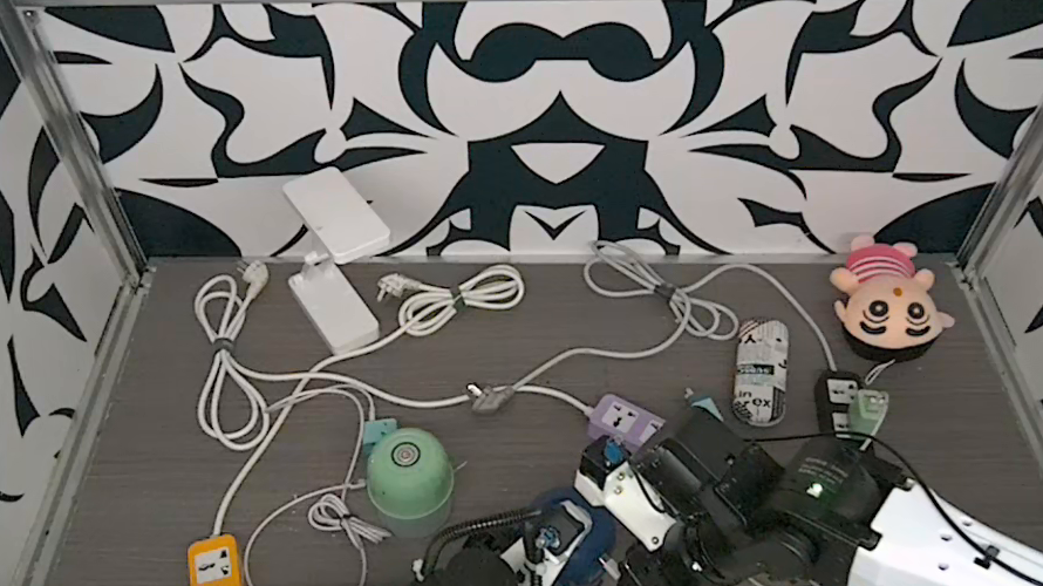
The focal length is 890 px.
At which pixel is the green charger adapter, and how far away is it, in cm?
(865, 409), 98.1 cm
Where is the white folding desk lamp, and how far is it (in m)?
(342, 229), 0.910 m
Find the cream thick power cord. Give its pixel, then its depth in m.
(489, 397), 1.049 m
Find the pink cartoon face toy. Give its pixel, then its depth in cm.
(886, 307), 106.5 cm
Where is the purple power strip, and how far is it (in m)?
(607, 408), 1.044 m
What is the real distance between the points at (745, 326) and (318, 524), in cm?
57.3
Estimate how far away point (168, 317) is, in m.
1.170
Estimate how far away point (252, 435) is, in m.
1.036
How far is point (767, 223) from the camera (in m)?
1.211
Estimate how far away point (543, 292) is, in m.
1.186
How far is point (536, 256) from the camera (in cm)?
123.4
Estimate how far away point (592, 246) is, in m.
1.237
